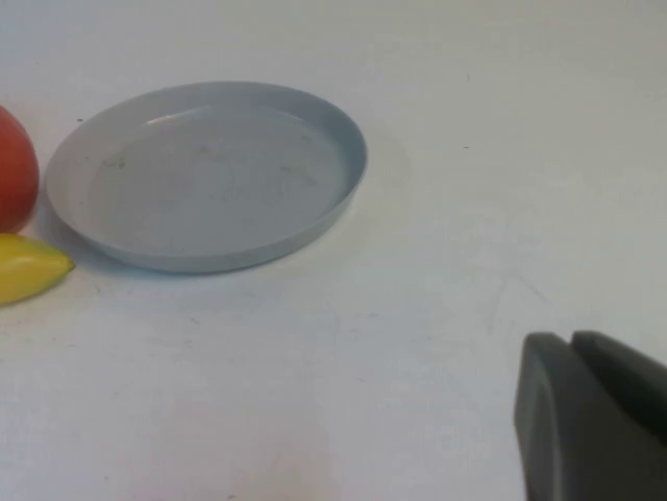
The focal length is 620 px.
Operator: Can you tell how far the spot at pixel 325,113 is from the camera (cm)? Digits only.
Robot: 41.1
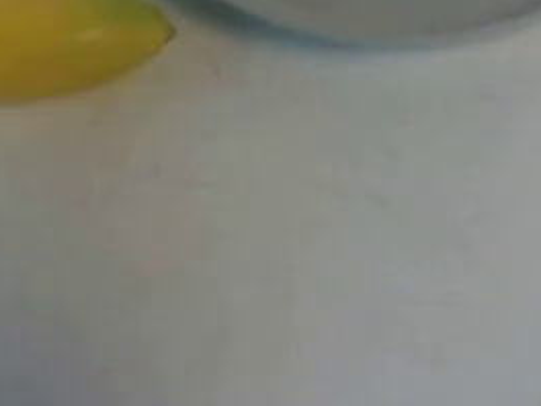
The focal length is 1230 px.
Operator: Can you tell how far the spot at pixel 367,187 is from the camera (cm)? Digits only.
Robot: 33.2
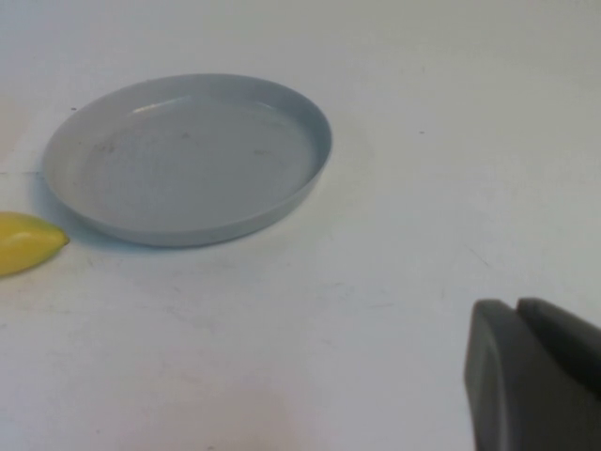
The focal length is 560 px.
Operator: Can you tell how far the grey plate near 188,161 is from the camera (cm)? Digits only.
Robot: 37.9
